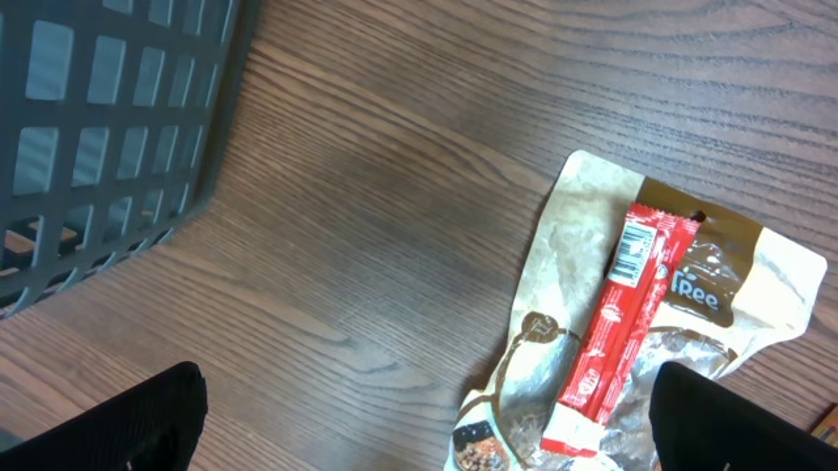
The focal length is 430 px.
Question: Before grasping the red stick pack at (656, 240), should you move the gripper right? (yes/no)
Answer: Yes.

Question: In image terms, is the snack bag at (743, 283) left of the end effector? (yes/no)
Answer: No.

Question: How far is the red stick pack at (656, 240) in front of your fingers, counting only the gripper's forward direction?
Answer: Around 12.3 centimetres forward.

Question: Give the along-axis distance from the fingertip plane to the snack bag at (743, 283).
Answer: 12.4 centimetres forward.

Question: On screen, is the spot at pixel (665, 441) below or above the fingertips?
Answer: In the photo, the spot at pixel (665, 441) is below the fingertips.

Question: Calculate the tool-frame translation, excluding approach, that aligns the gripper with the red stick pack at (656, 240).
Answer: It's 12.1 centimetres right and 2.5 centimetres down in the gripper's frame.

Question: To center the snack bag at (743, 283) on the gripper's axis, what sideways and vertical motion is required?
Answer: The sideways and vertical offset from the gripper's axis to the snack bag at (743, 283) is 17.6 centimetres right and 5.1 centimetres down.

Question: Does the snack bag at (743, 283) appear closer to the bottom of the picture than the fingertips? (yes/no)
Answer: No.

